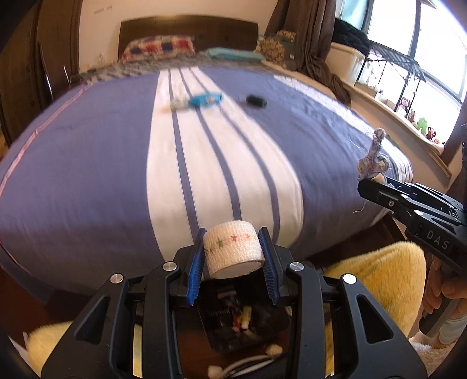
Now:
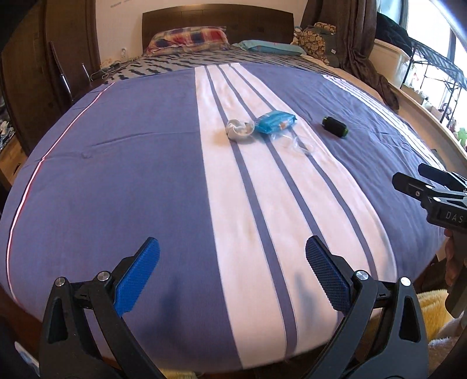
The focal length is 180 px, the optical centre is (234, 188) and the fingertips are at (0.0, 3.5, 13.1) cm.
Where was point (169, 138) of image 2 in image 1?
[131, 113]
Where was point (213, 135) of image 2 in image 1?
[161, 109]
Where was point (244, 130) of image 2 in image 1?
[182, 104]
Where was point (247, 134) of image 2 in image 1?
[184, 106]
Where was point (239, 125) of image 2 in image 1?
[179, 102]
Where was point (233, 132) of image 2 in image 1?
[174, 106]
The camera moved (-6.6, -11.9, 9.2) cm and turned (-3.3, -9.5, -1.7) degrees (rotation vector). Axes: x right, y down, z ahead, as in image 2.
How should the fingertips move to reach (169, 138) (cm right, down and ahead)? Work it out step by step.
Same point in image 1: (131, 113)
Lens distortion: too large to triangulate
Depth by eye ≈ 26.7 cm
Right of the camera ≈ -10.4 cm
Down from the camera ≈ -7.9 cm
Offset = (right, down, depth) − fingertips = (-10.4, -7.9, 26.7) − (0.0, 3.5, 13.1) = (-10.4, -11.4, 13.6) cm
Between the fingers? no
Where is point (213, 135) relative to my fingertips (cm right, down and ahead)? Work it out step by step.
Same point in image 1: (161, 109)
Lens distortion: too large to triangulate
Depth by eye ≈ 27.5 cm
Right of the camera ≈ -3.3 cm
Down from the camera ≈ -8.3 cm
Offset = (right, down, depth) − fingertips = (-3.3, -8.3, 27.5) − (0.0, 3.5, 13.1) = (-3.3, -11.8, 14.4) cm
Between the fingers? no
